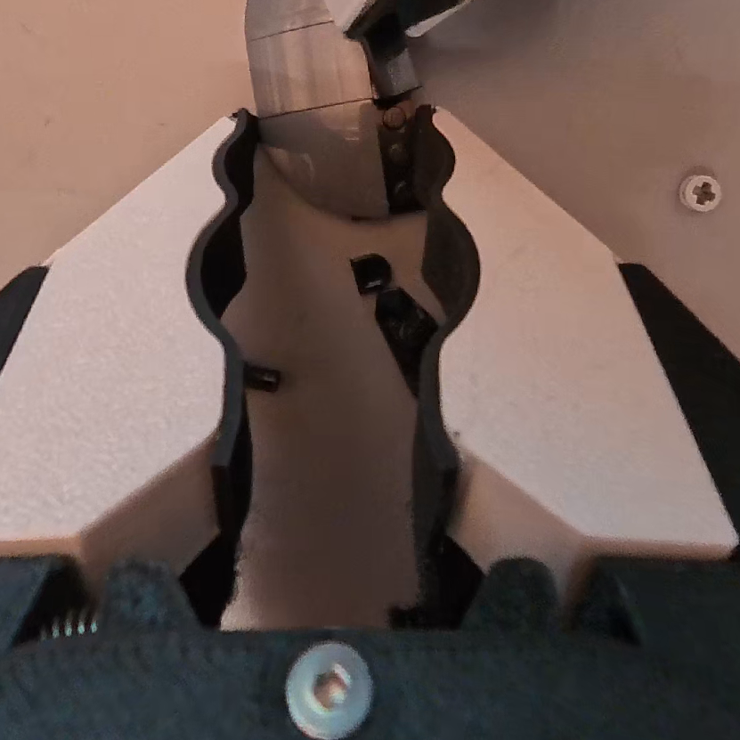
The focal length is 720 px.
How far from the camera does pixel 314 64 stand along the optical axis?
0.13 metres

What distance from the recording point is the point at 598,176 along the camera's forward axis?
150mm

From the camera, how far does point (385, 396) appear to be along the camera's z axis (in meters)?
0.16

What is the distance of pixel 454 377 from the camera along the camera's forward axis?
80 mm

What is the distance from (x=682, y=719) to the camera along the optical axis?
56 millimetres

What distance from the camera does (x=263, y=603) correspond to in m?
0.17

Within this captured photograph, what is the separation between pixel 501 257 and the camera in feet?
0.31

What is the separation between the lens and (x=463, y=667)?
0.06m

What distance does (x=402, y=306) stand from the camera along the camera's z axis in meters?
0.15
